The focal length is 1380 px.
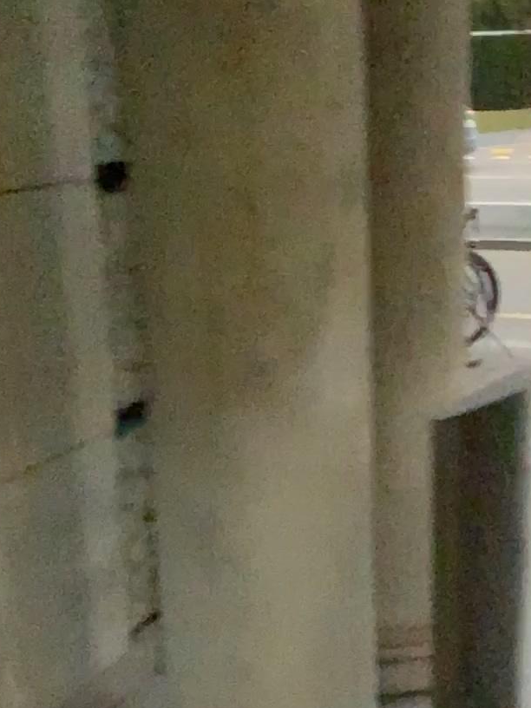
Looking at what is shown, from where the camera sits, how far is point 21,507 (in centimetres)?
260

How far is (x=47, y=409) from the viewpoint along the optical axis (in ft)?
8.70

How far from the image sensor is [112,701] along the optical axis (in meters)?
2.79

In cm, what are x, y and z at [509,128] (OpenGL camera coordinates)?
(52, 48, -300)

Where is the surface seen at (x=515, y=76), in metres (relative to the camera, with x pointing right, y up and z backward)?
(0.53, 0.58, -3.00)

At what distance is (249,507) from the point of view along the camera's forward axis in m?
2.37

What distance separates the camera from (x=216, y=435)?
2.37m

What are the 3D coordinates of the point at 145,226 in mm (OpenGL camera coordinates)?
(-205, 214, -2407)

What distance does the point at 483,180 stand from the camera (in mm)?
2957

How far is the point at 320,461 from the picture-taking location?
7.71ft

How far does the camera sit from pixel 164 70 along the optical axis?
90.0 inches

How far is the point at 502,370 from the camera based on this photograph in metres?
3.04
